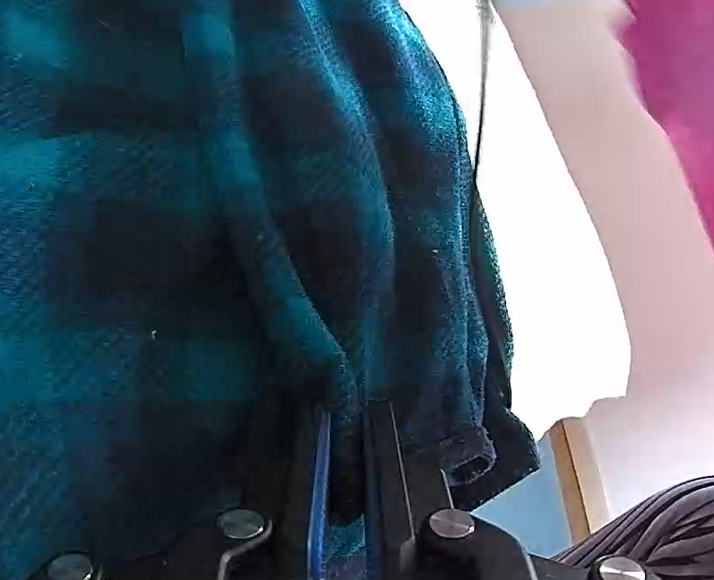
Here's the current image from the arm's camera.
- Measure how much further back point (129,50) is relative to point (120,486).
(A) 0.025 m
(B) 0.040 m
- B
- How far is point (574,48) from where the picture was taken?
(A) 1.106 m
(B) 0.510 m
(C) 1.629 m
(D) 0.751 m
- A
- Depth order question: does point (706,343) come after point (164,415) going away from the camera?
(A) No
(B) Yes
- B
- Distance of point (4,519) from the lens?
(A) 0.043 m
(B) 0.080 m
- B
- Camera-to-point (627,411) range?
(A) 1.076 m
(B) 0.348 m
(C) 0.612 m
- A
